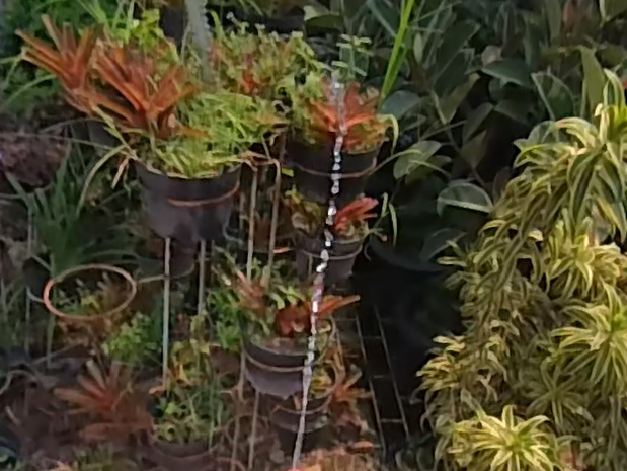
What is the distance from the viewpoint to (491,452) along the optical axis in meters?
1.397

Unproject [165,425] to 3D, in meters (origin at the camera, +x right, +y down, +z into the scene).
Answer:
(-0.253, 0.328, 1.118)

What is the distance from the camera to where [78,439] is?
6.331 ft

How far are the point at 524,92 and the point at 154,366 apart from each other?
53.80 inches

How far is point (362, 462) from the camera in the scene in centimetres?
199.1

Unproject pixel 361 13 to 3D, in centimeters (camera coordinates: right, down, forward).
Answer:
(15.7, -71.0, 217.3)

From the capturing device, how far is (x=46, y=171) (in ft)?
5.759

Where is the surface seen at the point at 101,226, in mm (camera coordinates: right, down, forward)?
(-587, -22, 1874)

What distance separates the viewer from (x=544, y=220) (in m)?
1.181

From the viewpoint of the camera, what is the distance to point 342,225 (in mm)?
1259

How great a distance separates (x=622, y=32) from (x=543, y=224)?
1183mm

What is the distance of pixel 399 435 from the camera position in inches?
87.34

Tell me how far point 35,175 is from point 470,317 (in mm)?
1157

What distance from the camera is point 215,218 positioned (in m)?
0.889

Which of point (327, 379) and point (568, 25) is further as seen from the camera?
point (568, 25)

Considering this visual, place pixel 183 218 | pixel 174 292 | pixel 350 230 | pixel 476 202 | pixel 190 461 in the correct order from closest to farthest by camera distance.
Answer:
pixel 183 218, pixel 190 461, pixel 350 230, pixel 174 292, pixel 476 202

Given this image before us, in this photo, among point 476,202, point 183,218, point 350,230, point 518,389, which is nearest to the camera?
point 183,218

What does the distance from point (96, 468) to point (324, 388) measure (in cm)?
47.4

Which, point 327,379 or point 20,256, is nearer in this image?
point 327,379

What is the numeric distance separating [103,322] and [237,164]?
535mm

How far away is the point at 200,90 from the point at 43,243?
1.083 m

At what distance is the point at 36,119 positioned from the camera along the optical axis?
2.172 meters

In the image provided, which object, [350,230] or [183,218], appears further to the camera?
[350,230]
